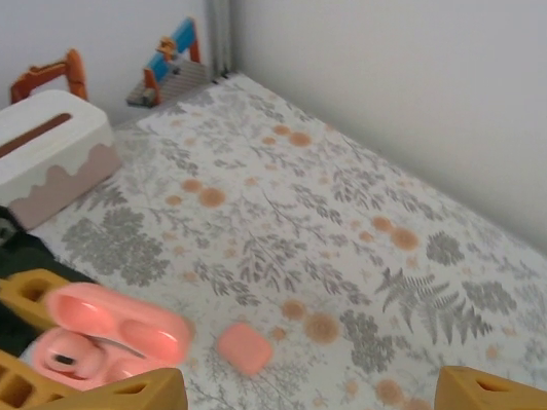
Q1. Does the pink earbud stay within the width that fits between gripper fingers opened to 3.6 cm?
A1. Yes.

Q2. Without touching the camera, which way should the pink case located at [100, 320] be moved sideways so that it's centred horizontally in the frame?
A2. Right.

